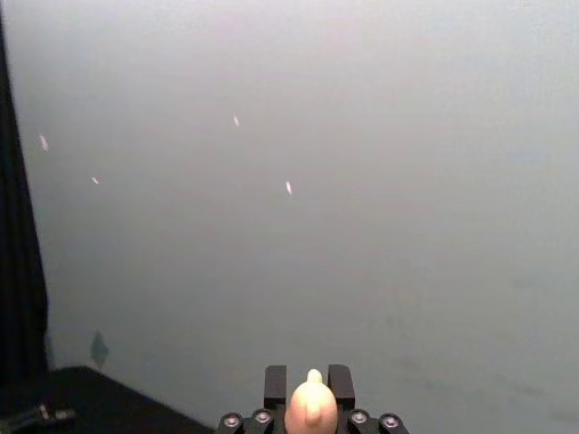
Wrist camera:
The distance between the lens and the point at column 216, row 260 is 62 centimeters.
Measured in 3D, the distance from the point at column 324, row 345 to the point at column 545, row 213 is 27 centimeters.
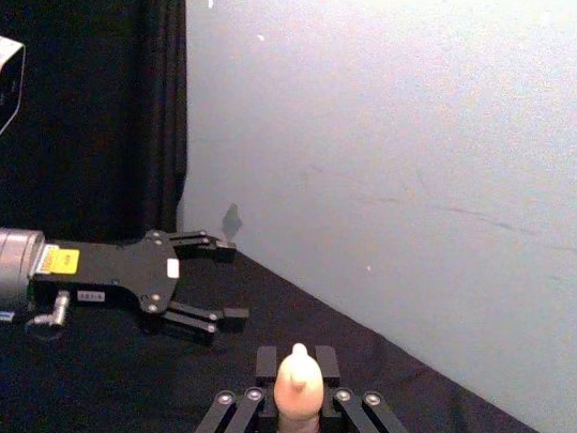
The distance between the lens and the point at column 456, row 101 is 43 centimeters.
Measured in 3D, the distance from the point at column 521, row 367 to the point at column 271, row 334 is 26 centimeters.
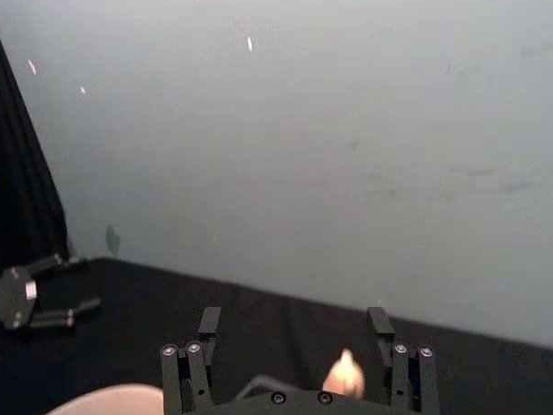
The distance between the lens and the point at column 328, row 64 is 41 centimeters.
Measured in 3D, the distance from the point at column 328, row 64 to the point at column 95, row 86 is 49 centimeters.
